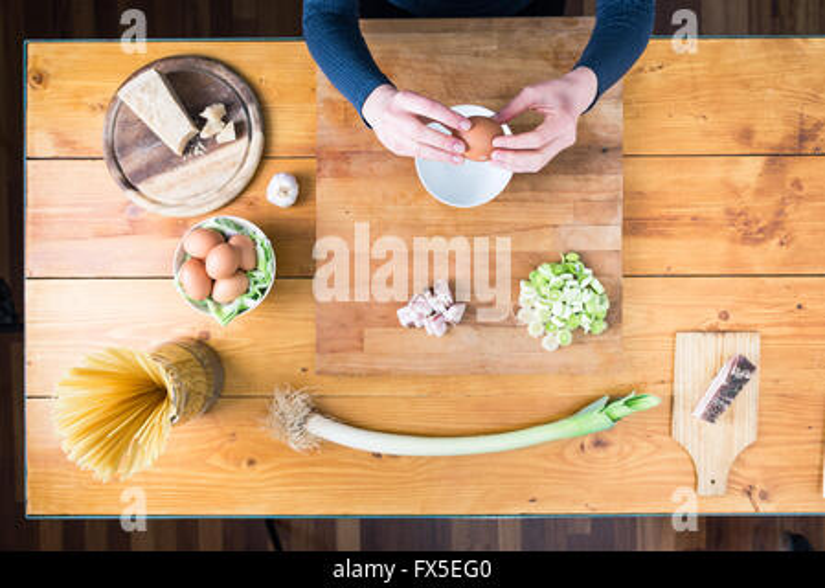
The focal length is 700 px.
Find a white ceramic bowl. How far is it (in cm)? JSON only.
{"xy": [250, 230], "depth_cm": 98.9}
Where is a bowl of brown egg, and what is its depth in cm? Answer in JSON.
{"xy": [225, 267], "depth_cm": 94.3}
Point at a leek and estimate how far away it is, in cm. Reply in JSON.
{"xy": [331, 430], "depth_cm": 104.7}
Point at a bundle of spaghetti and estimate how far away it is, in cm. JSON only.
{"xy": [114, 414], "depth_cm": 89.7}
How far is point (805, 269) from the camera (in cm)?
108.1
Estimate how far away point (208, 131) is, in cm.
103.7
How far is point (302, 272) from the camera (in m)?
1.073
